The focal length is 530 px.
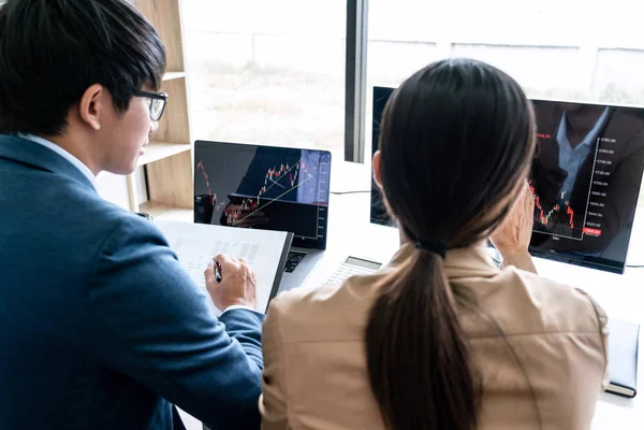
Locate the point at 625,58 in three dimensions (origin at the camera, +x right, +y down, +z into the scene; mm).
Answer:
(1382, -712, 2426)

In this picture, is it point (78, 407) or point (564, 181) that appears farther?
point (564, 181)

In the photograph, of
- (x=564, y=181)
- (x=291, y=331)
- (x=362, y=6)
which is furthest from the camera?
(x=362, y=6)

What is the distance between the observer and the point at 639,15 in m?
2.32

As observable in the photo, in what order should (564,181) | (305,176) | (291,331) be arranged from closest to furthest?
(291,331), (564,181), (305,176)

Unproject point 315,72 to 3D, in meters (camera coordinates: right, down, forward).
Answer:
(-0.04, -0.74, 2.79)

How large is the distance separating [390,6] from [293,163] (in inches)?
55.5

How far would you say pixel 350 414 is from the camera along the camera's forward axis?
65 centimetres

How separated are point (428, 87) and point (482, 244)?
210 millimetres

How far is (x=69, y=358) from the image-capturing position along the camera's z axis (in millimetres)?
718

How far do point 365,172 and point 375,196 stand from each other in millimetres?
723

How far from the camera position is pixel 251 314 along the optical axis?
982 millimetres

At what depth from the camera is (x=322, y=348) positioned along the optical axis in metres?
0.65

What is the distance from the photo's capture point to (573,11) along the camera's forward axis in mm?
2363

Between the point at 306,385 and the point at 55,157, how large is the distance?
47 centimetres

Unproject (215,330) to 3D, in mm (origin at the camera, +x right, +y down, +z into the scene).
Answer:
(-153, 166, 764)

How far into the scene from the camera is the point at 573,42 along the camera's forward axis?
242cm

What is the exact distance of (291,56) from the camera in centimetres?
283

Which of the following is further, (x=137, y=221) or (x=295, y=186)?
(x=295, y=186)

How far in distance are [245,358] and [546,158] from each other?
2.61 feet

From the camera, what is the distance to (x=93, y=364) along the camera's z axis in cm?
73

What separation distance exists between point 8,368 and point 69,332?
0.13 meters

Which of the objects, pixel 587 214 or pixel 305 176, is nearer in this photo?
pixel 587 214
